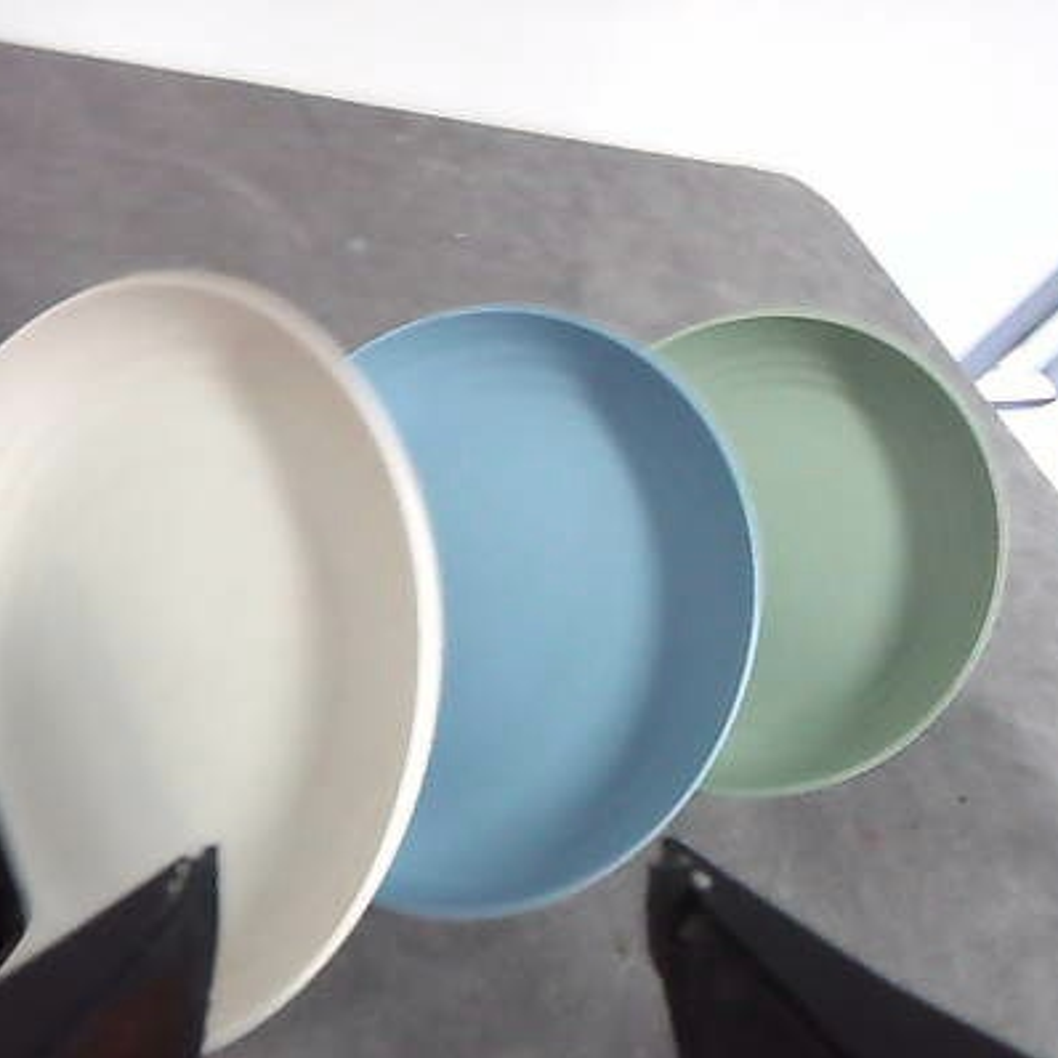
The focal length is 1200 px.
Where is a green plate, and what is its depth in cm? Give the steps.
Position in the image: (862, 463)
Endpoints: (817, 318), (866, 767)
Span in the image = sqrt((866 - 817)^2 + (767 - 318)^2) = 452 px
True span: about 17.8 cm
Distance = focal length * true span / span in the image = 1200 * 17.8 / 452 = 47.3 cm
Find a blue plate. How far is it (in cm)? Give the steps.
Position in the image: (572, 471)
Endpoints: (548, 313), (574, 889)
Span in the image = sqrt((574 - 548)^2 + (889 - 313)^2) = 577 px
True span: about 18.2 cm
Distance = focal length * true span / span in the image = 1200 * 18.2 / 577 = 37.9 cm
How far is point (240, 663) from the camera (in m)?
0.322
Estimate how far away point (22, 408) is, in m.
0.356
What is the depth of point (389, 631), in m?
0.284
